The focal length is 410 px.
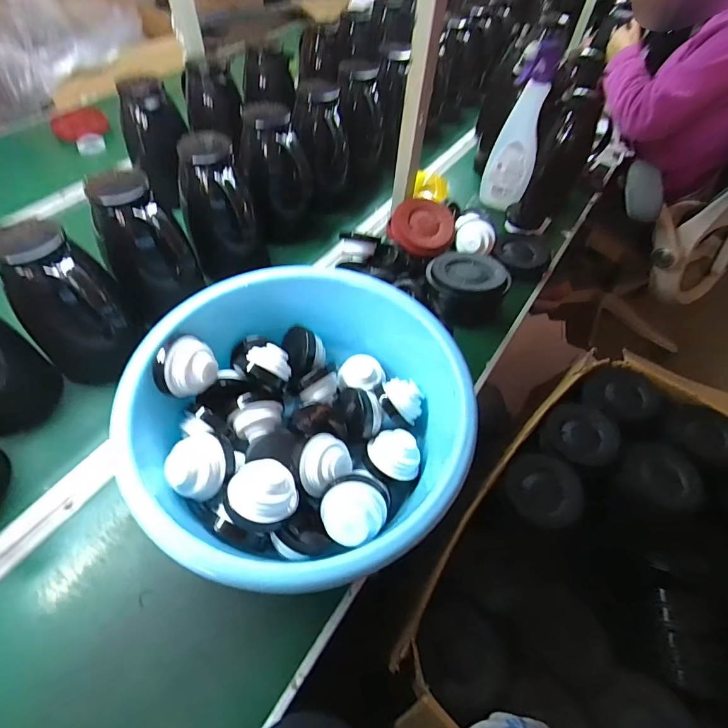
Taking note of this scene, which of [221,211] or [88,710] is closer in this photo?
[88,710]

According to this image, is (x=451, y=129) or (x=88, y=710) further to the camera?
(x=451, y=129)

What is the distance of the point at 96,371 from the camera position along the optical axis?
61.0 centimetres

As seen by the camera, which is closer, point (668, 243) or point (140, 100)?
point (140, 100)

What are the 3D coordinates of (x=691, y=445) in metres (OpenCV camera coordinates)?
(0.534, 0.133, 0.669)

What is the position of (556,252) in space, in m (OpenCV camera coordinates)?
(0.399, -0.233, 0.853)

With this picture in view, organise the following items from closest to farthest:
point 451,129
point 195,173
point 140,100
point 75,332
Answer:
point 75,332 → point 195,173 → point 140,100 → point 451,129

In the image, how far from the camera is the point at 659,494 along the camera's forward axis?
642 millimetres

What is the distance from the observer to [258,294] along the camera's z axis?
1.833ft

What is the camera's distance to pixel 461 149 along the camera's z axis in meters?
1.032

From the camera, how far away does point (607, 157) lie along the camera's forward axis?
3.495 ft

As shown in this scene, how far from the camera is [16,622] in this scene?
17.09 inches

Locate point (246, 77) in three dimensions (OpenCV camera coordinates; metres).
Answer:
(-0.247, -0.600, 0.861)

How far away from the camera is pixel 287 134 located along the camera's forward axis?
67.1 centimetres

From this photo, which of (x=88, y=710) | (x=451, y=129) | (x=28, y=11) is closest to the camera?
(x=88, y=710)

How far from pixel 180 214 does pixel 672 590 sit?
3.129 ft

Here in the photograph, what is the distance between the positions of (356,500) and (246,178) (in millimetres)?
569

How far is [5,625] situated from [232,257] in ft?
1.792

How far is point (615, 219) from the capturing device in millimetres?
1378

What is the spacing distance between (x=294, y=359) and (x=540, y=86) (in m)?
0.637

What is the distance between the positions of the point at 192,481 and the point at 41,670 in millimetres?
233

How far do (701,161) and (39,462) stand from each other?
5.030 ft

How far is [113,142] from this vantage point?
939mm
